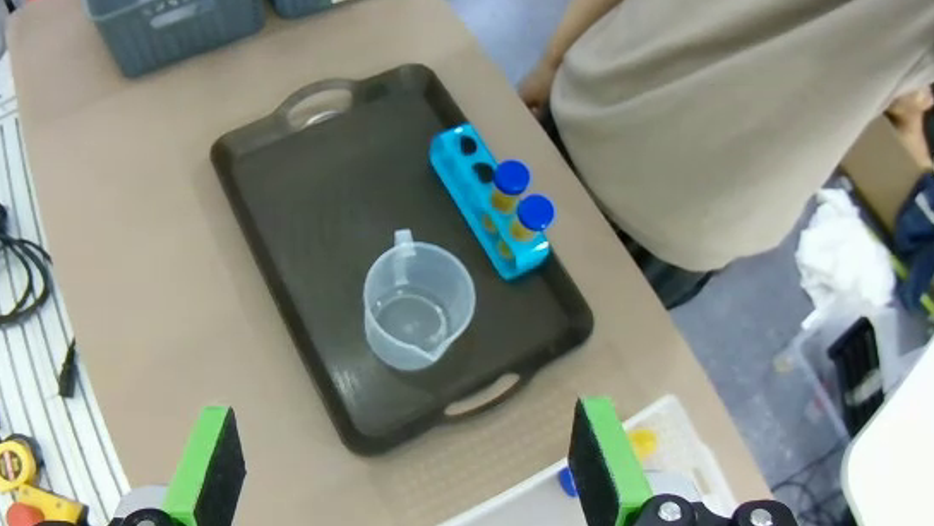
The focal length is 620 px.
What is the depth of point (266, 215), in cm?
67.2
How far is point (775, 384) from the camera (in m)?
1.53
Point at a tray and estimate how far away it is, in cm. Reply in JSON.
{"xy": [321, 177], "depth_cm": 69.5}
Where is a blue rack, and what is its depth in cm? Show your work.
Position in the image: (461, 160)
Endpoints: (445, 132), (531, 270)
Apparent size = sqrt((531 - 445)**2 + (270 - 132)**2) = 163 px
True size ~ 17.3 cm
Distance from the camera = focal length * true size / apparent size = 620 * 17.3 / 163 = 65.8 cm
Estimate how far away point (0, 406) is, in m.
0.69
